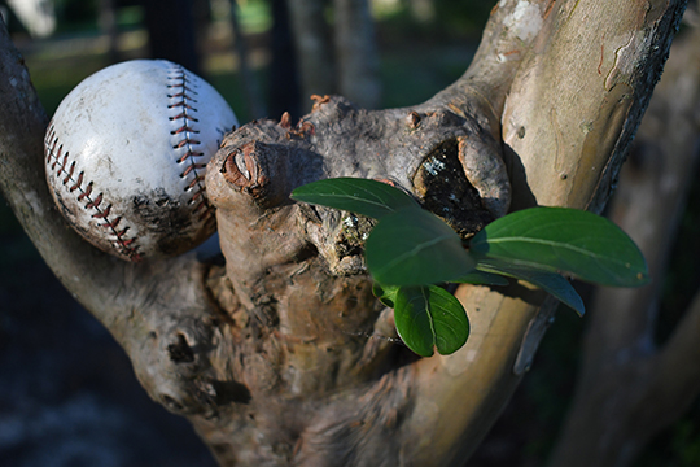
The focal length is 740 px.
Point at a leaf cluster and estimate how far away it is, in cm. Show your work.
Pixel: (476, 261)
Opposite edges: (292, 196), (644, 269)
Size in the image = sqrt((644 - 292)^2 + (269 - 196)^2) = 359 px
Physical size ≈ 10.3 cm
Depth = focal length * physical size / size in the image = 740 * 10.3 / 359 = 21.2 cm
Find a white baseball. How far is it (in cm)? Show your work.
Pixel: (138, 158)
Opposite edges: (122, 257), (151, 60)
Size in the image = sqrt((151 - 122)^2 + (257 - 60)^2) = 199 px
Physical size ≈ 8.1 cm
Depth = focal length * physical size / size in the image = 740 * 8.1 / 199 = 30.1 cm
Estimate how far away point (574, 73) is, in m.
0.282
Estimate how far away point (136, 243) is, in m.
0.314
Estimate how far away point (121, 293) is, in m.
0.353
